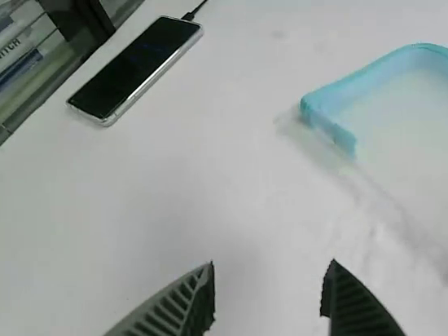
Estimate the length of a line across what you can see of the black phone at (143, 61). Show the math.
True size ≈ 18.2 cm
Opposite edges: (87, 114), (192, 18)
Size in the image = √((192 − 87)² + (114 − 18)²) = 142 px
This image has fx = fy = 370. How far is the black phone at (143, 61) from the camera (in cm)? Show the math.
Depth = focal length × true size ÷ size in the image = 370 × 18.2 ÷ 142 = 47.4 cm
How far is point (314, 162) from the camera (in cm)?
29.6
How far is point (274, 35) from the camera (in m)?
0.405
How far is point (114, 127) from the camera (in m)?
0.411
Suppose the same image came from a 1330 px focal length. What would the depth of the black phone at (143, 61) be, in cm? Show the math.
Depth = focal length × true size ÷ size in the image = 1330 × 18.2 ÷ 142 = 170.5 cm
